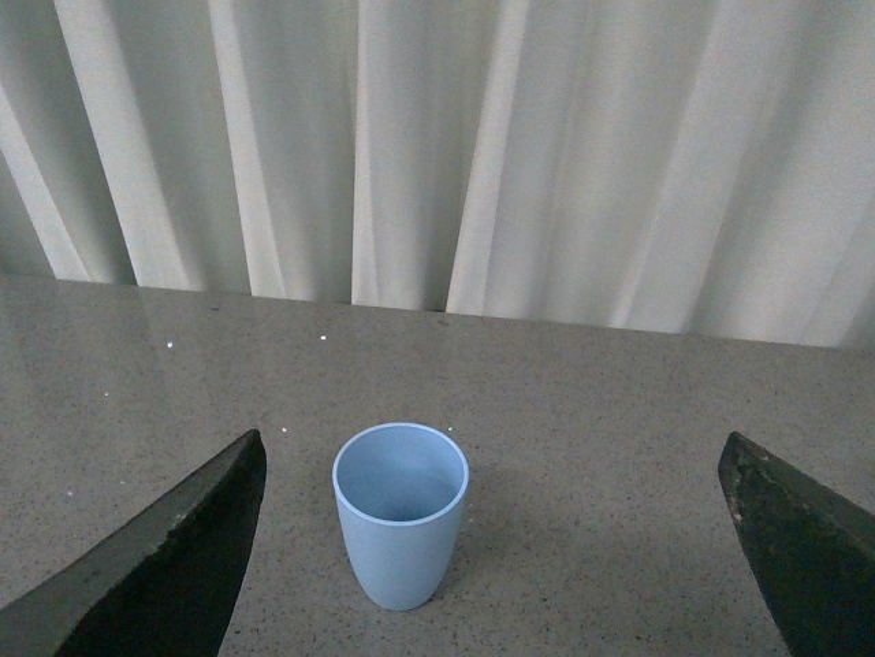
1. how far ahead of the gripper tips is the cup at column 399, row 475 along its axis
0.195 metres
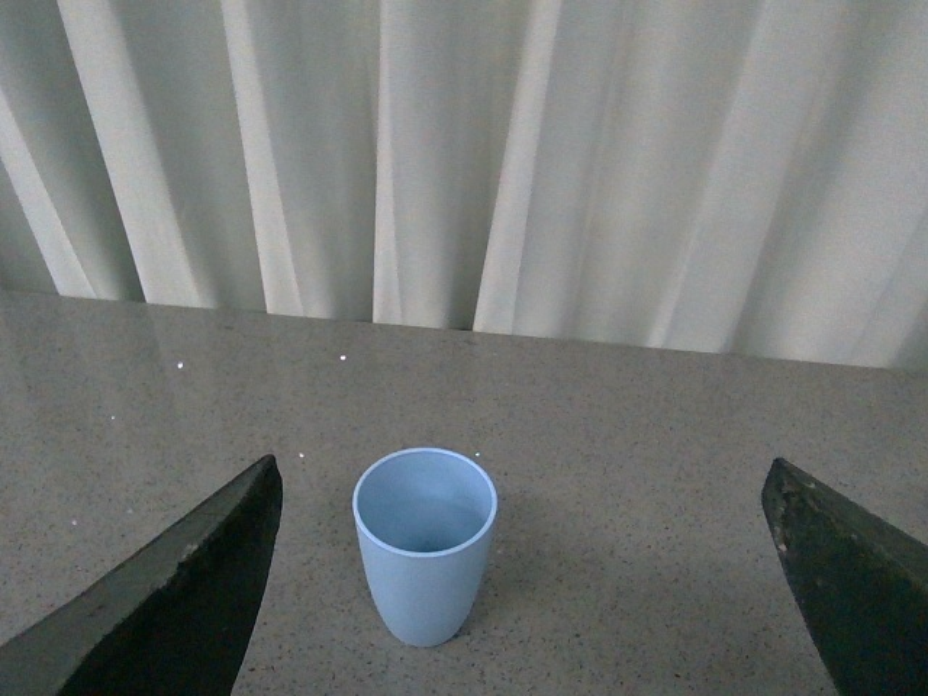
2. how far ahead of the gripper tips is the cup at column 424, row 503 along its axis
0.195 metres
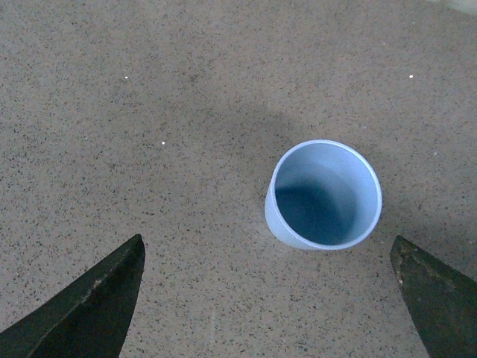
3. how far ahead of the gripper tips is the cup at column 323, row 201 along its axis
0.162 metres
